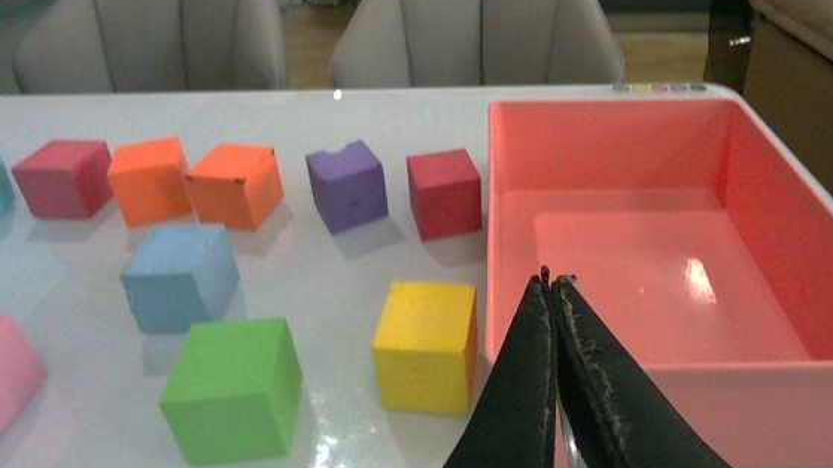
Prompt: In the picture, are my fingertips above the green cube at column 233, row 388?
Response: yes

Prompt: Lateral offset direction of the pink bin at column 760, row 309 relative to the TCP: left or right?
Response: right

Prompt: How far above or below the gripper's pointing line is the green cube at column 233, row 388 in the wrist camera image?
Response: down: 222 millimetres

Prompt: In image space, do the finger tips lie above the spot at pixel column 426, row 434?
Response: yes

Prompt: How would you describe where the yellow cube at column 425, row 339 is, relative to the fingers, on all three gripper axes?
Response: left: 42 millimetres, down: 219 millimetres, forward: 192 millimetres

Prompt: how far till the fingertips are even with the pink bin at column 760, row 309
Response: 272 millimetres

